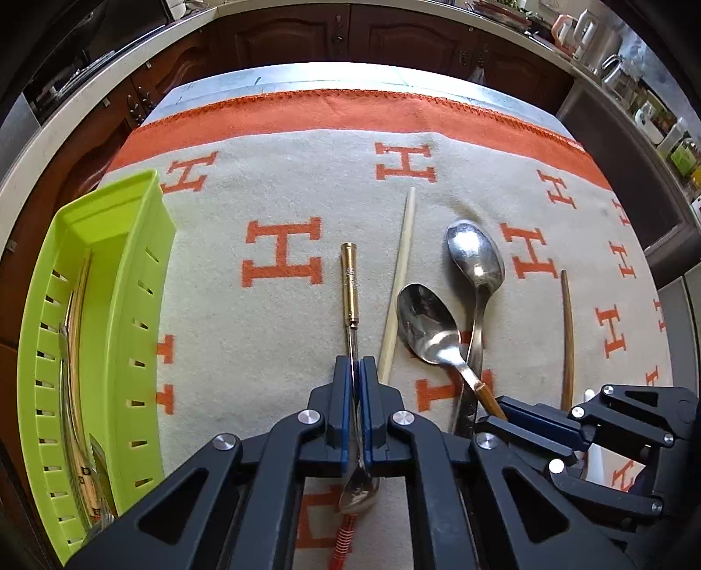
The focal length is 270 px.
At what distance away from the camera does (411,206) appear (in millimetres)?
168

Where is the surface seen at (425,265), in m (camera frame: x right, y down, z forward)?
(0.044, -0.019, 0.153)

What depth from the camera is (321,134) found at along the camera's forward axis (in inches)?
7.52

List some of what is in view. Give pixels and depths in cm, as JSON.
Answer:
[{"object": "gold-handled spoon", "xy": [351, 285], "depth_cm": 14.1}, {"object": "lime green slotted basket", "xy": [132, 272], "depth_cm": 10.0}, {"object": "orange-and-grey cloth", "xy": [281, 184], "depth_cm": 16.8}, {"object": "pale chopstick", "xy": [401, 281], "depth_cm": 14.8}, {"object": "brown chopstick", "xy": [568, 333], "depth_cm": 14.2}, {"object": "large steel spoon", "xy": [476, 259], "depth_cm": 14.5}]

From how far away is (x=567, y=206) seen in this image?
193 mm

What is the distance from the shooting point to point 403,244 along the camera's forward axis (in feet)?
0.514

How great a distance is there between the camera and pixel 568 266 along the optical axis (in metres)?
0.165

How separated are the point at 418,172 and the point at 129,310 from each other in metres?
0.204

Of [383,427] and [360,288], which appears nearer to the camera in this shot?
[383,427]

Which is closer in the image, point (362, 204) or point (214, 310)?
point (214, 310)

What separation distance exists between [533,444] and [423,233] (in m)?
0.134

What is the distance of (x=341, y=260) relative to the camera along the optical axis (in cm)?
15.0

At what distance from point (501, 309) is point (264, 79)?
1.173ft

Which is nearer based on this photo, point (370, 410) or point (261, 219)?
point (370, 410)

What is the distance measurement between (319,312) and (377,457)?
85mm

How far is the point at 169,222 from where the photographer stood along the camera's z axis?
0.461ft

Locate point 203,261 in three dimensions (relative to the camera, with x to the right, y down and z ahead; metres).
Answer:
(-0.087, -0.022, 0.145)

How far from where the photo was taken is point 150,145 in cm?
18.7
